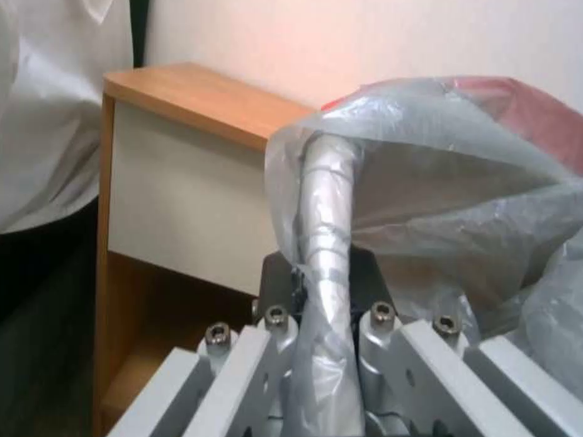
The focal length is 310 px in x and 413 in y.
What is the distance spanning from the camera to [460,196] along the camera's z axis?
0.505 ft

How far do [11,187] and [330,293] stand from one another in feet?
1.19

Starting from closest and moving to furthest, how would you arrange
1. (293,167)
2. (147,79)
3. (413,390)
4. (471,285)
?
(413,390)
(293,167)
(471,285)
(147,79)

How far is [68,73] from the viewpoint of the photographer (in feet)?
1.22

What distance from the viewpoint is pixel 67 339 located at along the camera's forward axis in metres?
0.60

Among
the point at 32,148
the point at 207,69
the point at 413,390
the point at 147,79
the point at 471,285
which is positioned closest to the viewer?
the point at 413,390

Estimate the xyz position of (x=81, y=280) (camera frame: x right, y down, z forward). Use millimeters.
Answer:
(-424, 94, 615)

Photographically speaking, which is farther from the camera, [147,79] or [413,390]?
[147,79]

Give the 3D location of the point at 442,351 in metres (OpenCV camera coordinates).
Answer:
(0.039, 0.026, 0.080)

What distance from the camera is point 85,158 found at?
43.9cm

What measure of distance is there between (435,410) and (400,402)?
16 millimetres

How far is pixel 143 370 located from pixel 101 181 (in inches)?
11.63

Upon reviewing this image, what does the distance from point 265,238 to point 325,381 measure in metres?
0.30

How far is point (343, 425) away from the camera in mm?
92

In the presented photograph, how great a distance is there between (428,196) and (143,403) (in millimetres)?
138

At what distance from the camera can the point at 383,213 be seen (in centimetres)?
15.9

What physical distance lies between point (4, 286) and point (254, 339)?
0.48m

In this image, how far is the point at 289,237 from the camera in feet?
0.43

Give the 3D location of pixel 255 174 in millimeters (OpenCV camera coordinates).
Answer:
(-43, -39, 368)

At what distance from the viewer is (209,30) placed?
621 millimetres

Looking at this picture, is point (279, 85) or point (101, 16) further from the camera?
point (279, 85)

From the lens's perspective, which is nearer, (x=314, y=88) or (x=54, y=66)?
(x=54, y=66)

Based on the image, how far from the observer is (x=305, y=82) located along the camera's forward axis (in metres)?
0.65
